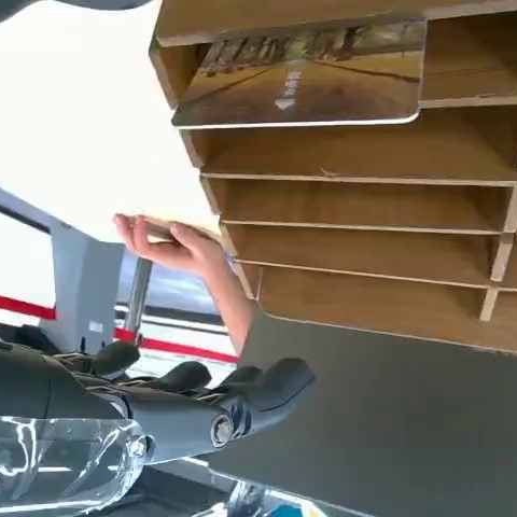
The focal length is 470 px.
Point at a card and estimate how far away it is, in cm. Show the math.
Location: (308, 73)
Edge pixels: (193, 76), (421, 70)
Size in pixels = √((421 - 193)² + (76 - 70)²) = 228 px
True size ≈ 5.4 cm
Depth = focal length × true size / size in pixels = 470 × 5.4 / 228 = 11.1 cm
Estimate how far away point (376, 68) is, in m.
0.10
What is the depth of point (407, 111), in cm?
9.1
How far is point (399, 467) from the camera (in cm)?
26.1
